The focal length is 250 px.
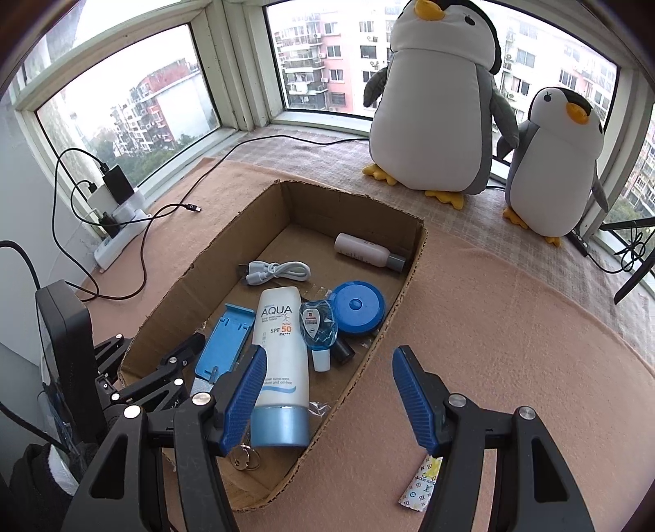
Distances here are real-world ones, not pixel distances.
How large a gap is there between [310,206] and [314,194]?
18 mm

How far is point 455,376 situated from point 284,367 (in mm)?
145

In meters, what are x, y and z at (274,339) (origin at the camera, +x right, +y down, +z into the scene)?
(-0.043, 0.043, 0.192)

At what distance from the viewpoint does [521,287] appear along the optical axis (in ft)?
0.740

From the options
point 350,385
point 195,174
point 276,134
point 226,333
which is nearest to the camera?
point 350,385

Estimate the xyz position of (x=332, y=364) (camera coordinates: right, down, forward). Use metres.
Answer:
(0.003, 0.067, 0.205)

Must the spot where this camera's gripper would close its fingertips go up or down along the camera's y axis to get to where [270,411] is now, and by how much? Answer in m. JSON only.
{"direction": "down", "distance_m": 0.051}

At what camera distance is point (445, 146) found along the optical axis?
0.248 m

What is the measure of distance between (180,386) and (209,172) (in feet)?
1.334

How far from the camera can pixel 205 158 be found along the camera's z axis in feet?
1.422

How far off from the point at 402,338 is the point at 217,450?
0.607ft

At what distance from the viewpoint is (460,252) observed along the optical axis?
10.10 inches

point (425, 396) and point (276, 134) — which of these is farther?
point (276, 134)

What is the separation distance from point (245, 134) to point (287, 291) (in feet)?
1.530

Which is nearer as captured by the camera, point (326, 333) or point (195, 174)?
point (326, 333)

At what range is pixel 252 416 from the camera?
0.524ft

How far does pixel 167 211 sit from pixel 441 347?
450 millimetres

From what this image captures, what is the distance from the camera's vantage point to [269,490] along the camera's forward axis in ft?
0.487

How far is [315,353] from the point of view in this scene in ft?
0.625

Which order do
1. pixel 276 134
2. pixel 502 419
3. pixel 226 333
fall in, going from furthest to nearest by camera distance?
pixel 276 134
pixel 226 333
pixel 502 419

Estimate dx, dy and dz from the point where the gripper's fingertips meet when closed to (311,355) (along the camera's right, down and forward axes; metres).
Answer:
(-0.016, 0.023, 0.075)

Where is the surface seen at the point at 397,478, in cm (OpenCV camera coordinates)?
(5.4, 15.3, 15.1)

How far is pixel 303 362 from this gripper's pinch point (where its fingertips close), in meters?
0.062

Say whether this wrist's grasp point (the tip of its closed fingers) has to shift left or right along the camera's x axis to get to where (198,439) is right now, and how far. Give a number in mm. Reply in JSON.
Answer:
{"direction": "left", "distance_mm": 38}

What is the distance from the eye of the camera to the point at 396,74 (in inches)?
8.63

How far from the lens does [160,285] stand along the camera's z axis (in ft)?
0.910

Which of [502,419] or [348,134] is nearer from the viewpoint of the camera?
[502,419]
